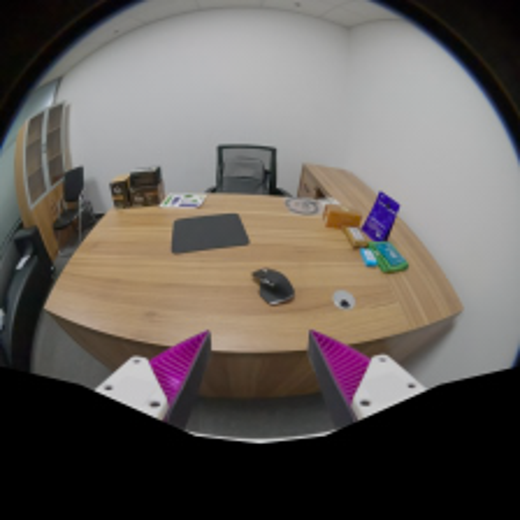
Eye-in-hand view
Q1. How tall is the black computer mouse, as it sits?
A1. about 45 millimeters

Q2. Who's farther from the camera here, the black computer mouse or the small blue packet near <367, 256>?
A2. the small blue packet

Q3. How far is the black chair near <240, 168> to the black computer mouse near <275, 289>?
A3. about 1006 millimeters

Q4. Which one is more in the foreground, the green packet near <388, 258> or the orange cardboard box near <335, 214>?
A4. the green packet

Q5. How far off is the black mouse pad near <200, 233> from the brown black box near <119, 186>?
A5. about 487 millimeters

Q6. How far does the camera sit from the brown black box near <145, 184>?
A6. about 739 millimeters

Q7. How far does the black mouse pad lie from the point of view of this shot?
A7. about 683 millimeters

